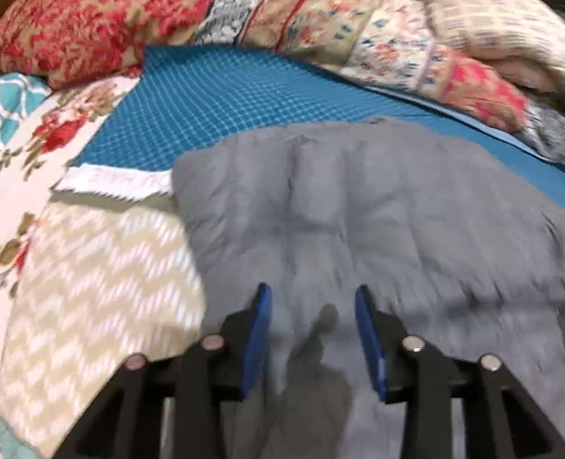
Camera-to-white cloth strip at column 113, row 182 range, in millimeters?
247 millimetres
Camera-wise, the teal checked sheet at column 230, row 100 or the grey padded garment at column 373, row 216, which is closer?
The grey padded garment
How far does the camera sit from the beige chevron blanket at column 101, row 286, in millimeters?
184 millimetres
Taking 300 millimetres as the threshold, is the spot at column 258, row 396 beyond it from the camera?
No
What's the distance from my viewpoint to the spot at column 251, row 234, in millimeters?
178 millimetres
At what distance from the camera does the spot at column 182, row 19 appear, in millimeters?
333 millimetres
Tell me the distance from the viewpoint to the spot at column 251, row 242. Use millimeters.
173 millimetres
